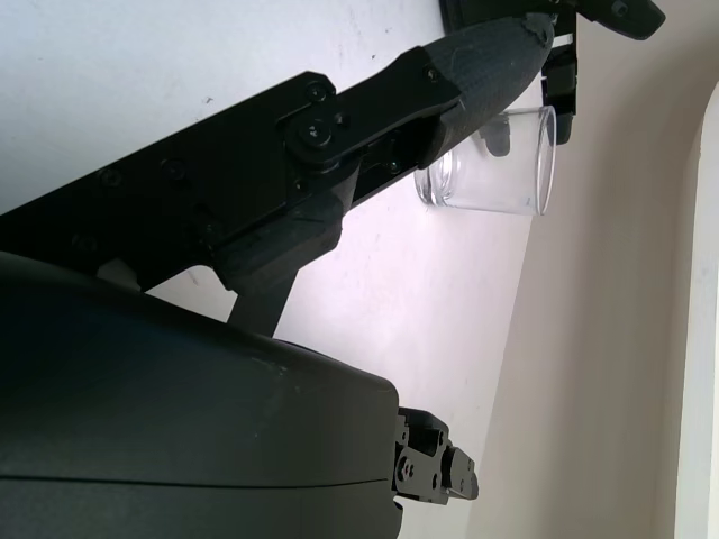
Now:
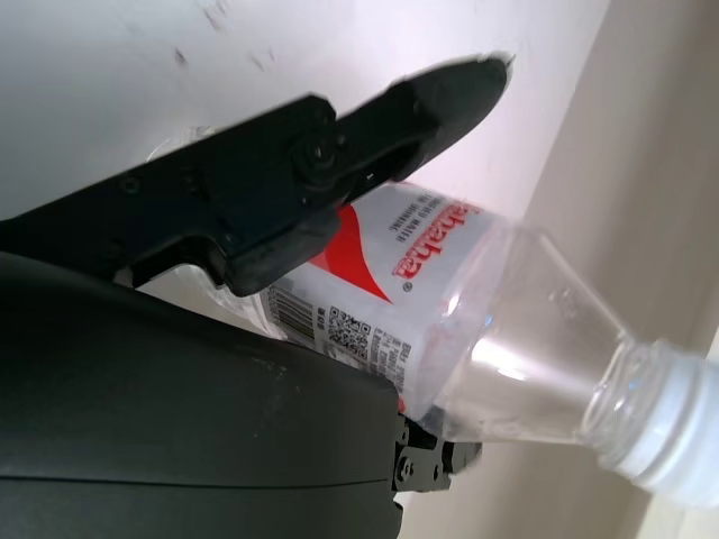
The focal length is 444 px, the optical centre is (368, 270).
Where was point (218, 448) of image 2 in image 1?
on the gripper
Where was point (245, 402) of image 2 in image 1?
on the gripper
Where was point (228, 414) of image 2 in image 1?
on the gripper
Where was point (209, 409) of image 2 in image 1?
on the gripper
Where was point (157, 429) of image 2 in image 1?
on the gripper
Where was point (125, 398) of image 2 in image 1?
on the gripper
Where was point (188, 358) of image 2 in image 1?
on the gripper
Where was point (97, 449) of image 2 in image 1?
on the gripper
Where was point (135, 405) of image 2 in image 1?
on the gripper
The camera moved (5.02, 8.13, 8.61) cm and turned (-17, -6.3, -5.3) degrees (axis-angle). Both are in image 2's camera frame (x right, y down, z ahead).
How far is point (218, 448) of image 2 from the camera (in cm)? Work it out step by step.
In image 1: it moves with the camera, so can't triangulate
Depth ≈ 6.2 cm
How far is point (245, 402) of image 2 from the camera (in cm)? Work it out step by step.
In image 1: it moves with the camera, so can't triangulate
Depth ≈ 6.5 cm
